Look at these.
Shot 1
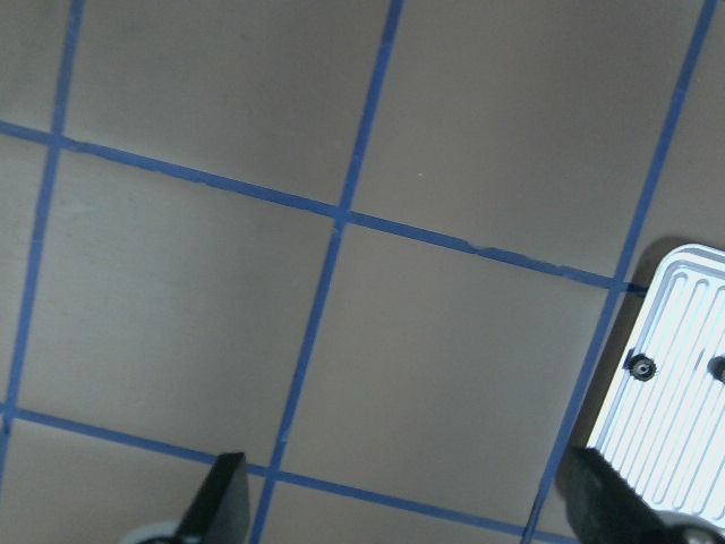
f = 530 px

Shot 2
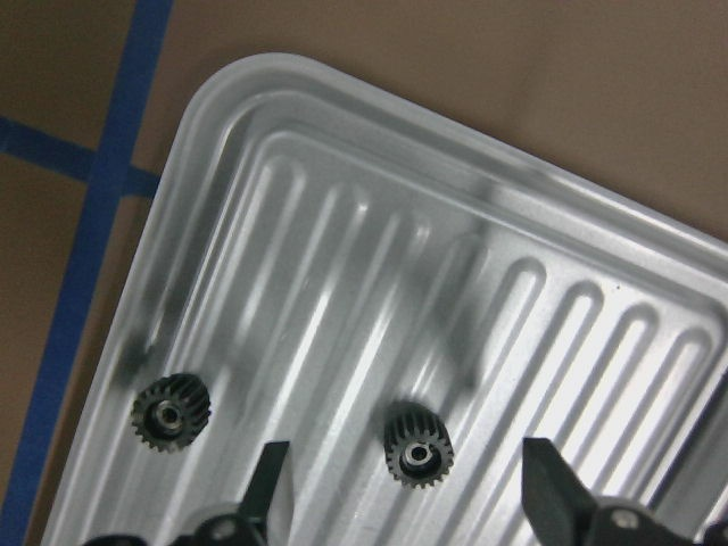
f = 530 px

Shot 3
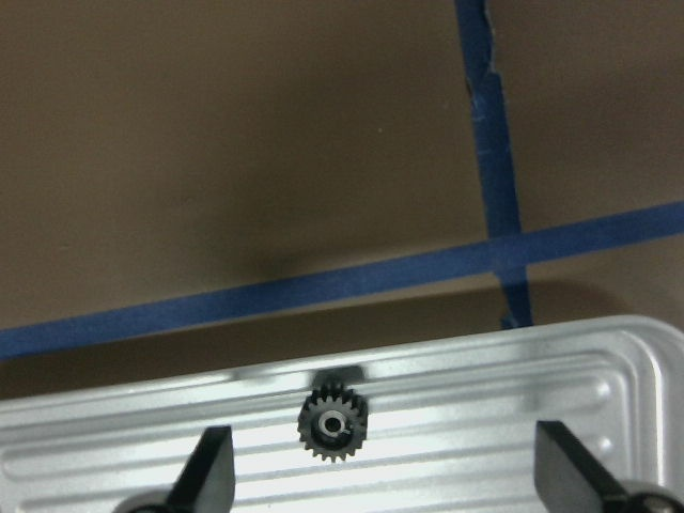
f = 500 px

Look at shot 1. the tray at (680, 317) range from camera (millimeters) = 448
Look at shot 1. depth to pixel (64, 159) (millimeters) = 425
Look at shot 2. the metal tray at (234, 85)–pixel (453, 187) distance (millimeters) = 69
